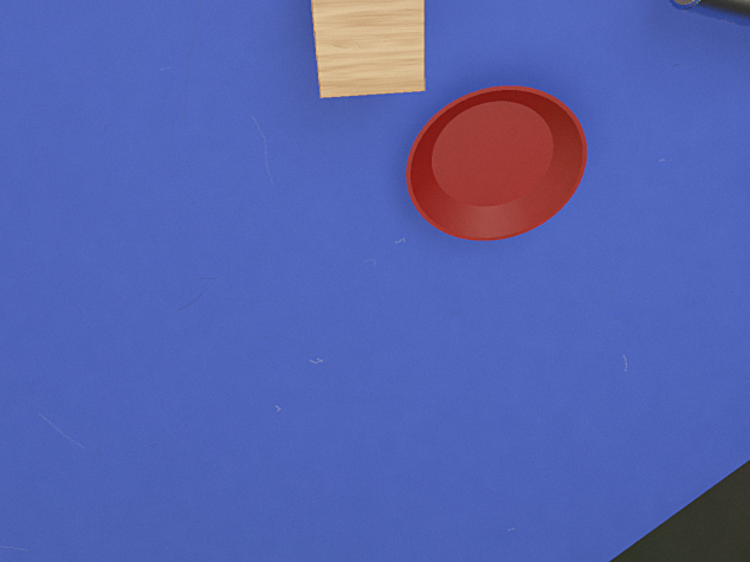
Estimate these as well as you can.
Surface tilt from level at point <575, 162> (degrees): 43
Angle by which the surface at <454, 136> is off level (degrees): 0
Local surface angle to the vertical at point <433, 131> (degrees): 49
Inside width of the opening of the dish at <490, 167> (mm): 66
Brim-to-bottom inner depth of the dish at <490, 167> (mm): 8
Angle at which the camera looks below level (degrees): 48
